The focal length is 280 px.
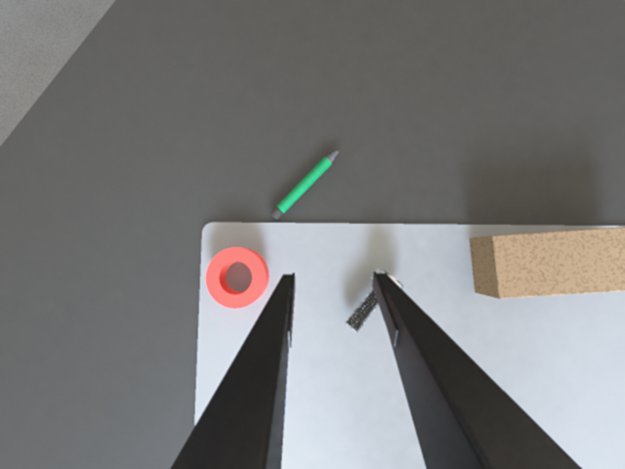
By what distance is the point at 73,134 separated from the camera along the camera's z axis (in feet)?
1.00

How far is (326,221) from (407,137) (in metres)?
0.12

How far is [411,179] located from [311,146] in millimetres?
110

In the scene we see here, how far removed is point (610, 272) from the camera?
23.8 cm

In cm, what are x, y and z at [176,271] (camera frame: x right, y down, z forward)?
(-14.1, 3.8, 29.0)

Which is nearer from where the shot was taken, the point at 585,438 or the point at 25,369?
the point at 585,438

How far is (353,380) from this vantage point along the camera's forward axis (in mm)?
276

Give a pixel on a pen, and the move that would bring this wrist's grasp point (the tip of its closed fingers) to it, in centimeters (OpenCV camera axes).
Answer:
(304, 185), offset (-1.8, -6.9, 16.3)

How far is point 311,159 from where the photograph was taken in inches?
11.60

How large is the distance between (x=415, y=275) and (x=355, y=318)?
0.248 ft

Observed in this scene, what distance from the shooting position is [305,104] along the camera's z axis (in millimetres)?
299

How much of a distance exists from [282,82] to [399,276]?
237mm

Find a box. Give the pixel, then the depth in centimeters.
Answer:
(549, 263), 24.0 centimeters

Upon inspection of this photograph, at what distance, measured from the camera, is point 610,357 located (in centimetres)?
27.1

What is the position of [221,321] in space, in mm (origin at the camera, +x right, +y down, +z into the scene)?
(-92, 88, 283)

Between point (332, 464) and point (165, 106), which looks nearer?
point (332, 464)

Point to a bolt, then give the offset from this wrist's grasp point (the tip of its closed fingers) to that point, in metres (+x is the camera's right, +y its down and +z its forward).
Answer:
(366,306), offset (0.041, 0.048, 0.141)

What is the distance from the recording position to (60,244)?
0.970ft

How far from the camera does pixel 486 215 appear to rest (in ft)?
0.94
